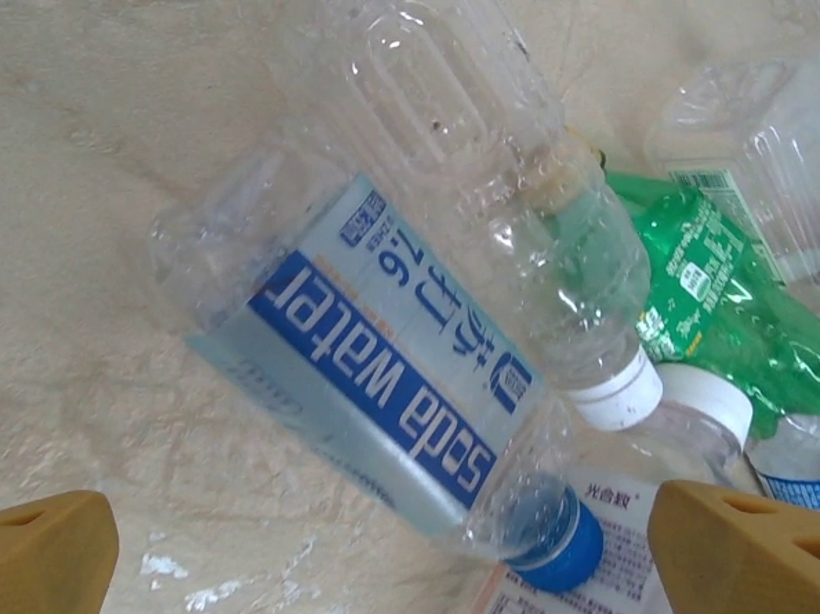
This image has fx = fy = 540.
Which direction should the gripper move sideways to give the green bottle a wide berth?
left
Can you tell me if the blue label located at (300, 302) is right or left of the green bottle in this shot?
left
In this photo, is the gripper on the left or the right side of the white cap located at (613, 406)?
left
